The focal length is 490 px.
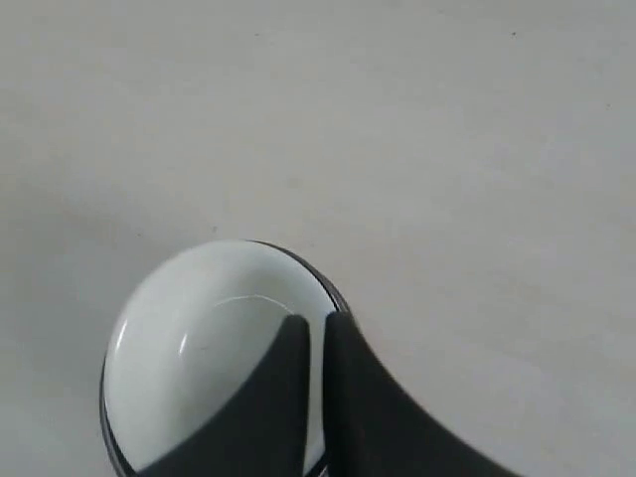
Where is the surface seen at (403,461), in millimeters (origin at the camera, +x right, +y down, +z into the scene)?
(11, 31, 62)

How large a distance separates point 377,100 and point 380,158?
2.00 inches

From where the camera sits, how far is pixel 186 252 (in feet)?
0.94

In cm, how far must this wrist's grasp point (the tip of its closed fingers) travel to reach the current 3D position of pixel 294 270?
14.4

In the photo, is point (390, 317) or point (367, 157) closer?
point (390, 317)

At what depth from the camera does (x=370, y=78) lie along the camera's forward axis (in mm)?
390

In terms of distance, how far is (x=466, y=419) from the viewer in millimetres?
281

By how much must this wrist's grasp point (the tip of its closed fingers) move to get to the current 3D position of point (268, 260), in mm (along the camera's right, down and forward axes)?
(-26, -8, 148)

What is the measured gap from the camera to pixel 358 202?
352mm

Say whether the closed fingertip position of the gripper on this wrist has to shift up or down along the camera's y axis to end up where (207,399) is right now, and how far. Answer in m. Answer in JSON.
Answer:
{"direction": "down", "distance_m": 0.065}

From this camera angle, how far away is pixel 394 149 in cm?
36.0

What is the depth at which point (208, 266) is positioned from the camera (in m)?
0.28

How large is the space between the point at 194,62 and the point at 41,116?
0.17 m

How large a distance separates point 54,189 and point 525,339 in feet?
1.30

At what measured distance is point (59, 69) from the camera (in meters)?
0.50

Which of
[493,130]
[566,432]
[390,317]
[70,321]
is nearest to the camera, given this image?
[566,432]

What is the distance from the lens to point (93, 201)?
42.1cm

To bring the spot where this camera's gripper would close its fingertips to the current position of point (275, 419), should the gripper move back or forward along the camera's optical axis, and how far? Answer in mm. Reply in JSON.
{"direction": "back", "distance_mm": 48}

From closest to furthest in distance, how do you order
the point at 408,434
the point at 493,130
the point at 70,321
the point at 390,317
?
1. the point at 408,434
2. the point at 390,317
3. the point at 493,130
4. the point at 70,321

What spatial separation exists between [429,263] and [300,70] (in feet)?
0.66

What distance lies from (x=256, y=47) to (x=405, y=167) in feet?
0.61

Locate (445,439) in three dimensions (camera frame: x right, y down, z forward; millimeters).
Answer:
(18, 31, 69)

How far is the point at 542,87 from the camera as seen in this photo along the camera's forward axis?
345mm

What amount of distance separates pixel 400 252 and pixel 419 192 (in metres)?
0.05

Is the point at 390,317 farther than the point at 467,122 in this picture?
No

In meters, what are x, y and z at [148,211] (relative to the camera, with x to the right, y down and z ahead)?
(-0.137, -0.006, 0.401)

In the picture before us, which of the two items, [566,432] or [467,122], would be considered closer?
[566,432]
